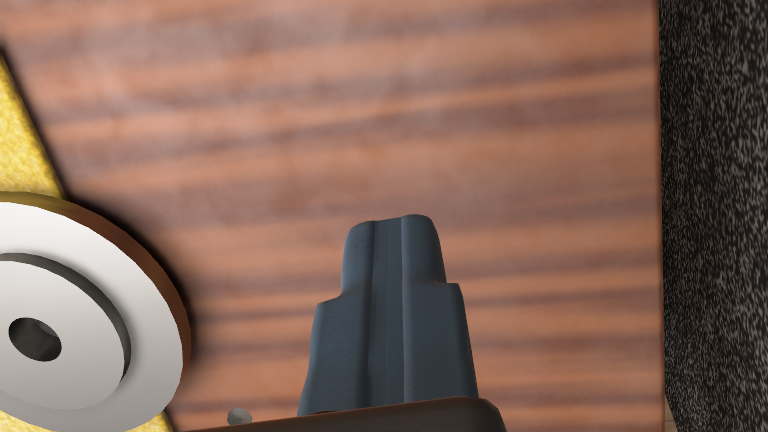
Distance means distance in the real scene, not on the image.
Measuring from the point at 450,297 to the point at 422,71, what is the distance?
24.9 centimetres

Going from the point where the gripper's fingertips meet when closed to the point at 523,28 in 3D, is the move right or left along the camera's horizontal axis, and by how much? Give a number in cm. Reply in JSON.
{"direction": "right", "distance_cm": 6.6}

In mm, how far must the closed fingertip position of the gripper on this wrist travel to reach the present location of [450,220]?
235

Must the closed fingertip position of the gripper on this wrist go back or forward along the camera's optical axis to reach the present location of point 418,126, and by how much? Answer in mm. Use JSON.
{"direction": "forward", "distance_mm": 208}

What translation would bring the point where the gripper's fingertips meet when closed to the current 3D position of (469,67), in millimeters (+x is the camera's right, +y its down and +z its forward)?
(41, -90, 189)

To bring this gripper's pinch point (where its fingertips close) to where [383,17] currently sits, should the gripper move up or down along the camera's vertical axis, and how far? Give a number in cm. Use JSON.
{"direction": "up", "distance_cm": 11.4}

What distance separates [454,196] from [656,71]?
0.124 meters

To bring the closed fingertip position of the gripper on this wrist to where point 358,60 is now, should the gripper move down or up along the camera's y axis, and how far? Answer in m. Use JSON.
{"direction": "up", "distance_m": 0.095}

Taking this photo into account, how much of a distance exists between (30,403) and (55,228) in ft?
0.516

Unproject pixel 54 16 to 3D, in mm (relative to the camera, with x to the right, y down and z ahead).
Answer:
(-180, -109, 363)

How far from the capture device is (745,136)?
0.673 m

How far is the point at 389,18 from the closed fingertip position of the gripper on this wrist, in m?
0.215

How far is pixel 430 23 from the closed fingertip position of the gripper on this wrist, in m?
0.213

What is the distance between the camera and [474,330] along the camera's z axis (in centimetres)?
42.5

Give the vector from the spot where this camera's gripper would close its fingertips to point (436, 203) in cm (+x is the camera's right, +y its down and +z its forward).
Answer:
(2.7, -2.0, 22.8)

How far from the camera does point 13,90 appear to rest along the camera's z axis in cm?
38.0

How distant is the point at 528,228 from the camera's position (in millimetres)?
386

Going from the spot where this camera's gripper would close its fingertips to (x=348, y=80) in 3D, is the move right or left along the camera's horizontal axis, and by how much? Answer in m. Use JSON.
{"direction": "left", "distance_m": 0.023}

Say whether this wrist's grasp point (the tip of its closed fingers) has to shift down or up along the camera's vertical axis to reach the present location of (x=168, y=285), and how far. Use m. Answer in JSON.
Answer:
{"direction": "down", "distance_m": 0.032}

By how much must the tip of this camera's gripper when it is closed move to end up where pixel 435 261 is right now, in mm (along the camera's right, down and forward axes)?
(7, -3, -24)
